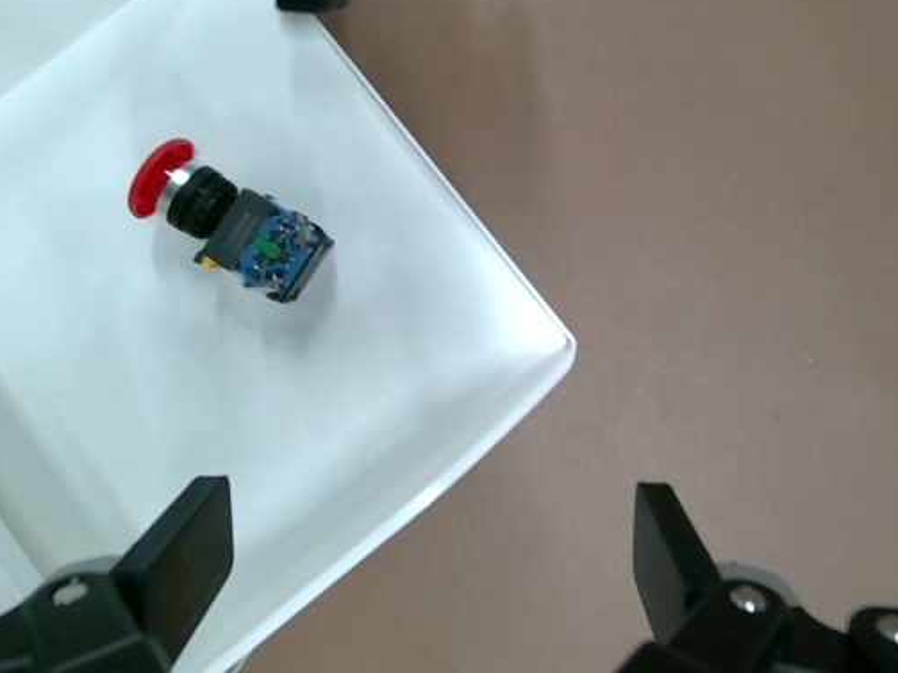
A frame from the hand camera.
### Which way does the pulled-out white tray drawer near (70, 352) need to move, left or right, to be horizontally centred in the photo?
Right

### If the robot picked up the small button near (231, 224), would it need to carry it left or right to reach the pulled-out white tray drawer near (70, 352)?
Left

### The direction from the small button near (231, 224) to the pulled-out white tray drawer near (70, 352) in the image: down or up?
Down

### Will the fingertips stop short of the small button near (231, 224) if the gripper is pushed forward 0.2 m?
No

